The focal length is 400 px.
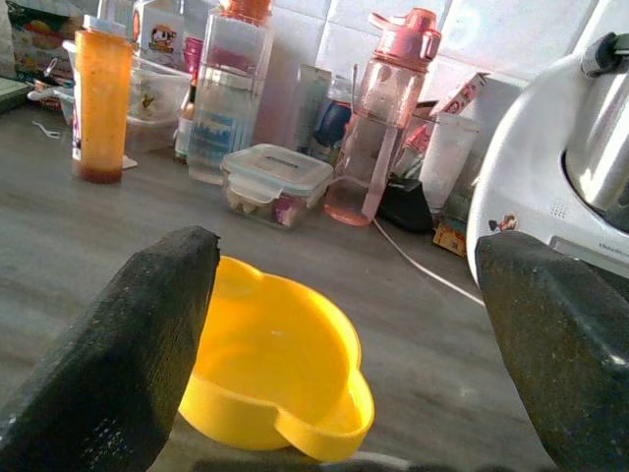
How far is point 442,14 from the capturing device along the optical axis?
61.7 cm

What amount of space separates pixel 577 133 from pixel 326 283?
1.111ft

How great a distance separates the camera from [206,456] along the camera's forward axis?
7.72 inches

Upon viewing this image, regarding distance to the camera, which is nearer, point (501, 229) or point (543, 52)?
point (501, 229)

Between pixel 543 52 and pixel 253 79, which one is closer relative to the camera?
pixel 253 79

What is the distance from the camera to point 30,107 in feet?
2.008

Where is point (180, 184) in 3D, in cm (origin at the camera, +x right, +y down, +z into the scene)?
(-17.1, -5.8, 50.3)

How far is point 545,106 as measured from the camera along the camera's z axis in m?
0.472

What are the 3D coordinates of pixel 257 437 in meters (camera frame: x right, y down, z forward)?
(-0.026, 0.094, 0.179)

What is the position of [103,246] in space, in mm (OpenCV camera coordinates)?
(-179, 14, 335)

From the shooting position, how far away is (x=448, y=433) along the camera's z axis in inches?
10.00

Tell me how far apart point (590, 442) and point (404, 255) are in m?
0.437

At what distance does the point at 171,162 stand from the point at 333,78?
0.310 meters

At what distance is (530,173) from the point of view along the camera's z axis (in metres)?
0.442

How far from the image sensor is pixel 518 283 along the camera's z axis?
0.083 meters

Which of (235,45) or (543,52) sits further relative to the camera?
(543,52)

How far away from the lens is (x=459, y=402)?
284mm

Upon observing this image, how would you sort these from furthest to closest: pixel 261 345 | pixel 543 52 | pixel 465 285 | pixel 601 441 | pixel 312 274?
pixel 543 52 > pixel 465 285 > pixel 312 274 > pixel 261 345 > pixel 601 441

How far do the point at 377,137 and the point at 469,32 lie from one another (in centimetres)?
26.6

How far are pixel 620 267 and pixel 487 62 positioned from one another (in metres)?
0.380

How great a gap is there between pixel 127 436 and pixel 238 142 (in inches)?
20.00

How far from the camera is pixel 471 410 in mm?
279

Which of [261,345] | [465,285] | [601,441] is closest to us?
[601,441]
